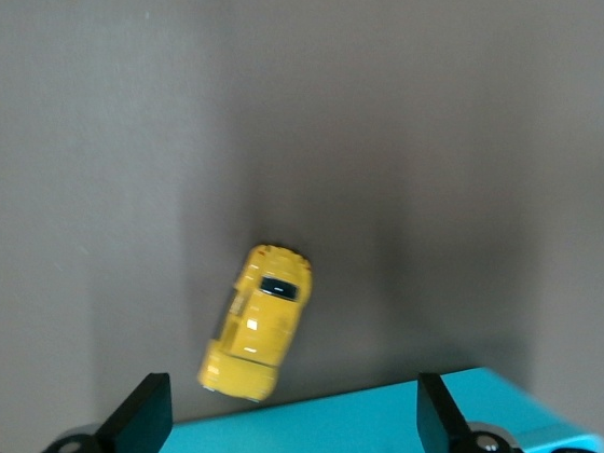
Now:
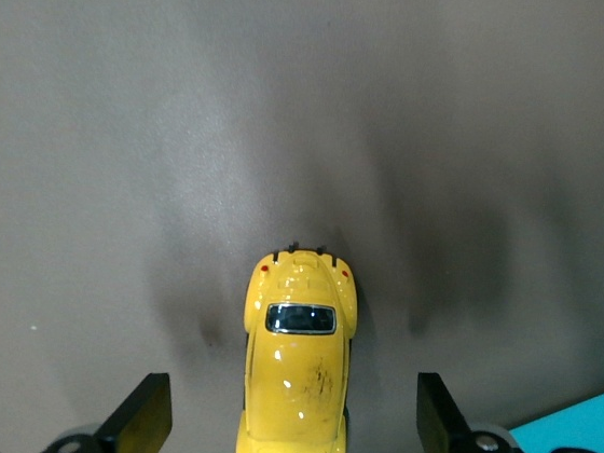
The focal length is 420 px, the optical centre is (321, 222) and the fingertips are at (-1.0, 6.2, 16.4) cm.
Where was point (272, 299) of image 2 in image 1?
[264, 272]
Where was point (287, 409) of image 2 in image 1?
[257, 339]
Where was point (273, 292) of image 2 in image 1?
[265, 268]
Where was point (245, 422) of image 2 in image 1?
[217, 345]
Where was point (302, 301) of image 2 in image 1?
[281, 278]
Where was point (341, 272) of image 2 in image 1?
[306, 267]
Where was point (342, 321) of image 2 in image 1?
[301, 296]
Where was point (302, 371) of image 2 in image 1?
[274, 319]
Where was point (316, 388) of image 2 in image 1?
[278, 330]
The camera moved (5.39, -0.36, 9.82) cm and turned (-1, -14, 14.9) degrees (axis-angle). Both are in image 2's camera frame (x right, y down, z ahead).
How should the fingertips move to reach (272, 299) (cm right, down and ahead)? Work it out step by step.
In image 1: (264, 272)
Lens distortion: small
Without the rotation = (264, 272) rotated by (1, 14, -14.9) degrees = (380, 264)
Shift in x = 380 - 272 = 108 px
Pixels from centre = 380 - 321 = 59 px
Depth = (focal length * move right - pixels from centre * move ahead) / shift = (420 * 5.39 - 59 * 9.82) / 108 = (2263.8 - 579.38) / 108 = 1684.42 / 108 = 15.6 cm
Right of the camera = (x - centre x) * depth / focal length = (272 - 321) * 15.6 / 420 = -1.8 cm
Down from the camera = (y - centre y) * depth / focal length = (299 - 222) * 15.6 / 420 = 2.9 cm
From the fingertips = (right, down, depth) - fingertips = (-1.8, 2.9, 15.6) - (-1.0, 6.2, 16.4) = (-0.8, -3.3, -0.8) cm
Between the fingers? no
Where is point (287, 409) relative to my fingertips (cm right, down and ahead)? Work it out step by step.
In image 1: (257, 339)
Lens distortion: small
Without the rotation = (257, 339) rotated by (1, 14, -14.9) degrees = (390, 331)
Shift in x = 390 - 287 = 103 px
Pixels from centre = 390 - 321 = 69 px
Depth = (focal length * move right - pixels from centre * move ahead) / shift = (420 * 5.39 - 69 * 9.82) / 103 = (2263.8 - 677.58) / 103 = 1586.22 / 103 = 15.4 cm
Right of the camera = (x - centre x) * depth / focal length = (287 - 321) * 15.4 / 420 = -1.2 cm
Down from the camera = (y - centre y) * depth / focal length = (409 - 222) * 15.4 / 420 = 6.9 cm
From the fingertips = (right, down, depth) - fingertips = (-1.2, 6.9, 15.4) - (-1.0, 6.2, 16.4) = (-0.2, 0.7, -1.0) cm
Between the fingers? yes
